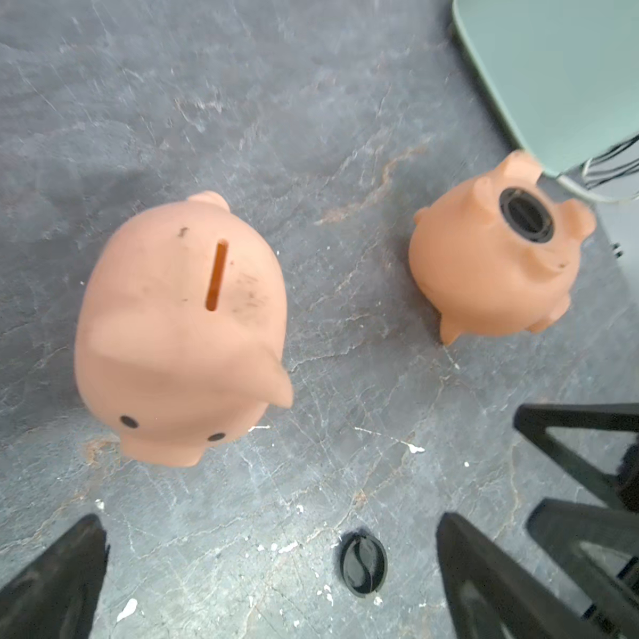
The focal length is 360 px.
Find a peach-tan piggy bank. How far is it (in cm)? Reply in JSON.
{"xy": [182, 322], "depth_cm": 13.6}
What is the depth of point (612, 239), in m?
0.486
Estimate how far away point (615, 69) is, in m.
0.322
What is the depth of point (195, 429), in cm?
14.7
